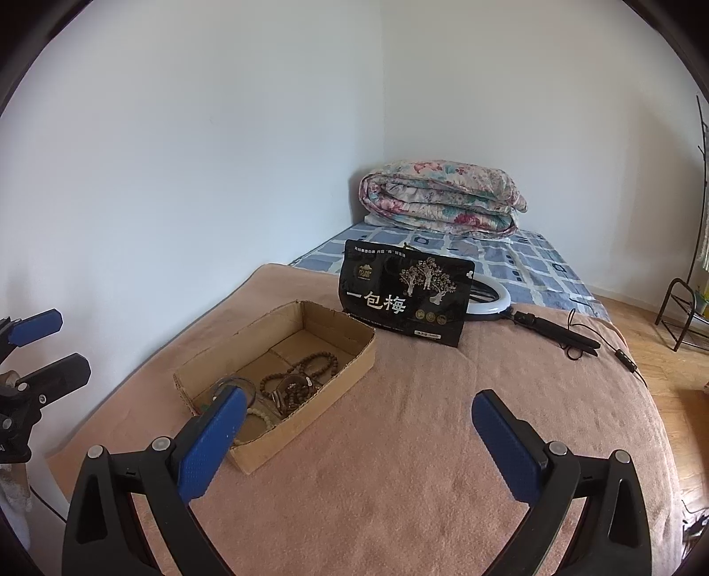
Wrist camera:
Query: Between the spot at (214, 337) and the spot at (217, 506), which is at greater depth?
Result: spot at (214, 337)
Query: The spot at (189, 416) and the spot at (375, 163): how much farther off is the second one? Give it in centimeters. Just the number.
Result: 106.5
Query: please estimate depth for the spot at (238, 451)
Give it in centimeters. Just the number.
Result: 22.5
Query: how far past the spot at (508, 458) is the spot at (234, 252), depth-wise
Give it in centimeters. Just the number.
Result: 53.8
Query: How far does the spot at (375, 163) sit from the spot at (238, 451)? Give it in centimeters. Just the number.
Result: 151.3
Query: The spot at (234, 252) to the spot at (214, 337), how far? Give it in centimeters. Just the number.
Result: 23.9
